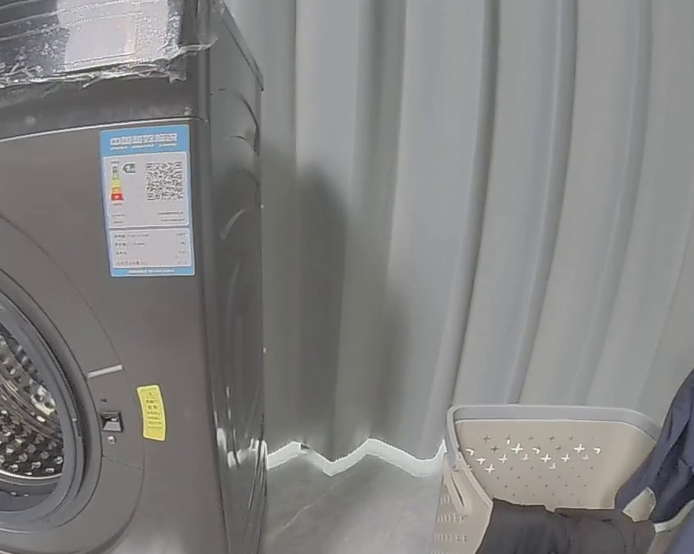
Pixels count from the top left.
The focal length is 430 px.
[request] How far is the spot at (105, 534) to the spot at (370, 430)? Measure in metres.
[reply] It comes to 0.805 metres.
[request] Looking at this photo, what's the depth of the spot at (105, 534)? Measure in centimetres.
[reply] 37.1 centimetres.
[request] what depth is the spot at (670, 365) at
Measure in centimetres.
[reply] Close to 110.5 centimetres.
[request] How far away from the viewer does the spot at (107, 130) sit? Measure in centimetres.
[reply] It's 28.6 centimetres away.
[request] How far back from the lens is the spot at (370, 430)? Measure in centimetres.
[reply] Somewhere near 109.4 centimetres.
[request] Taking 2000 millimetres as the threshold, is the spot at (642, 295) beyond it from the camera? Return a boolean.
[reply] false
